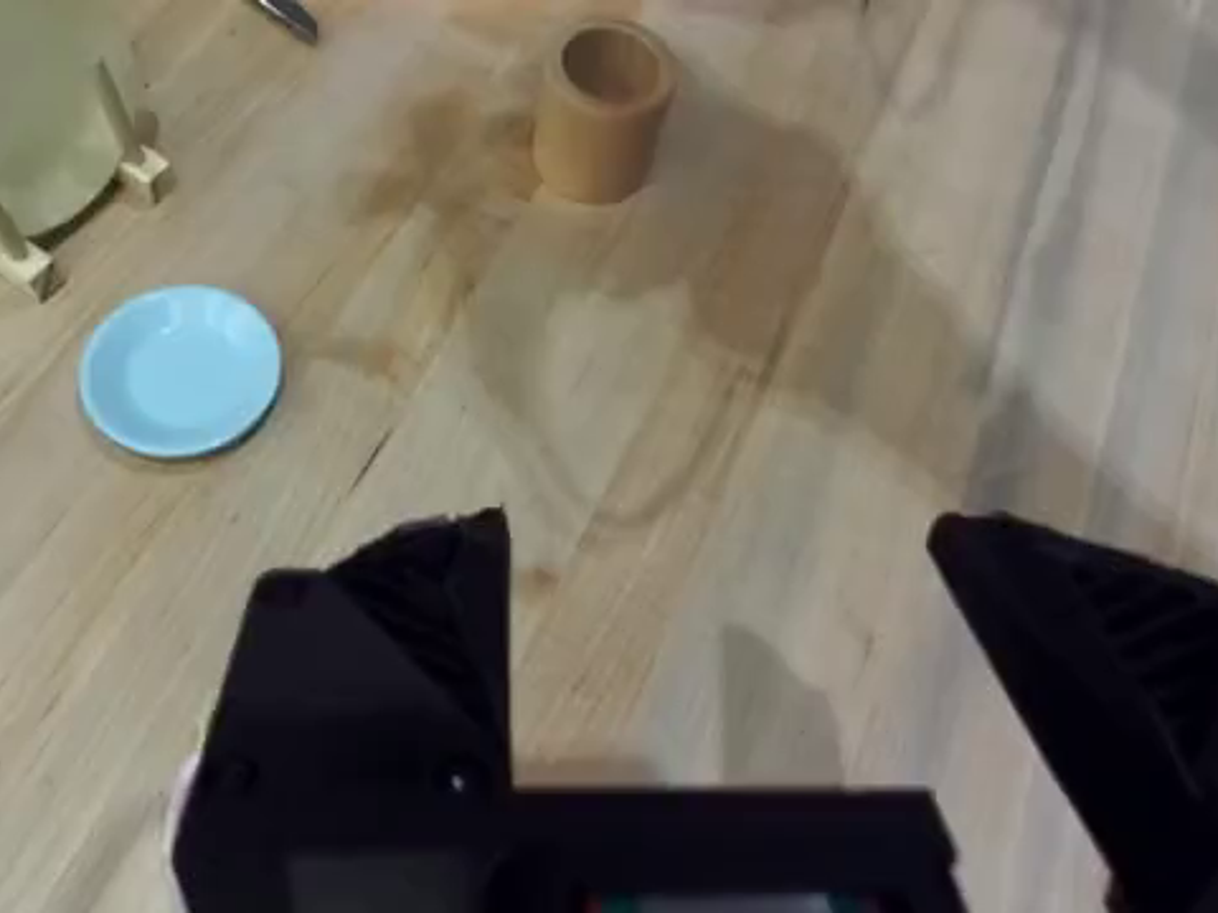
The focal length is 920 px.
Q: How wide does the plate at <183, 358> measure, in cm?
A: 7.7 centimeters
